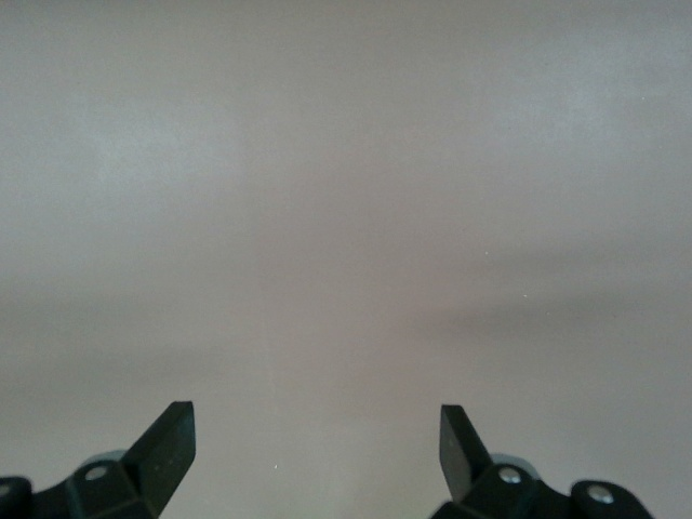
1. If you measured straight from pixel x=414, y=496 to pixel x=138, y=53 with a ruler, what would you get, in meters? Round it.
Approximately 0.70 meters
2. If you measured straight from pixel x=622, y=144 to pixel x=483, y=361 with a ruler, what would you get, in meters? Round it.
Approximately 0.33 meters
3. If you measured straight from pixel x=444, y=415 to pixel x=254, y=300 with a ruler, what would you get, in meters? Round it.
Approximately 0.45 meters
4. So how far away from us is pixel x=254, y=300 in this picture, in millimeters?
Approximately 560 millimeters
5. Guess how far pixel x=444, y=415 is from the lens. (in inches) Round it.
Approximately 6 inches
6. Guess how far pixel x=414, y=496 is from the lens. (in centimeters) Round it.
Approximately 61 centimeters
